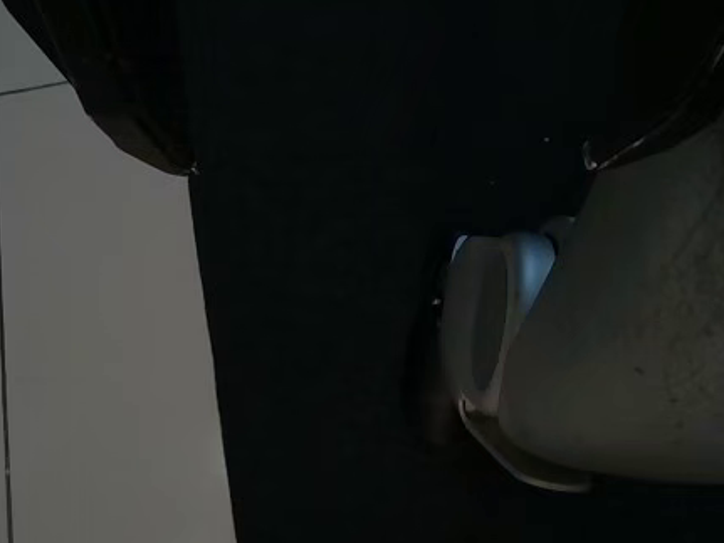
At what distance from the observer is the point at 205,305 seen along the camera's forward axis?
60.5cm

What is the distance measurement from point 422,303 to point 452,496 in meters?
0.163

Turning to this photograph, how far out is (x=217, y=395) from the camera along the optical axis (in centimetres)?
59.1

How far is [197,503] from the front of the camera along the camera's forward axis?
0.560 meters

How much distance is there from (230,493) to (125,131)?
20.96 inches

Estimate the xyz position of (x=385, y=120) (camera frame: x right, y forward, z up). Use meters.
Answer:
(0.022, 0.642, 0.147)

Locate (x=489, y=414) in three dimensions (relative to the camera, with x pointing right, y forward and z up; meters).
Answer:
(0.056, 0.300, -0.063)

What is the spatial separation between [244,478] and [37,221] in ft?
1.048

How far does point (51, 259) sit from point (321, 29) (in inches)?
13.89

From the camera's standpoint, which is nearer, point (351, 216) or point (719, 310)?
point (719, 310)

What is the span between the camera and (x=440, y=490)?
56.1cm

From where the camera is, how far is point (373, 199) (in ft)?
2.047

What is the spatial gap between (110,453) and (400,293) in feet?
0.947

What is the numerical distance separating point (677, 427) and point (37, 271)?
0.613 m

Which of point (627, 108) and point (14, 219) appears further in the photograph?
point (14, 219)

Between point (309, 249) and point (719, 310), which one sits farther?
point (309, 249)

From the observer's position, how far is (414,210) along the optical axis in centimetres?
61.7

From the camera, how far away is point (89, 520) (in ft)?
1.840

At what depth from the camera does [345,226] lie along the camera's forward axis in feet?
2.035

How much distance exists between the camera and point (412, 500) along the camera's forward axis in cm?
56.1

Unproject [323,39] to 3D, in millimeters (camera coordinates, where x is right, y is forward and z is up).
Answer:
(-40, 670, 238)
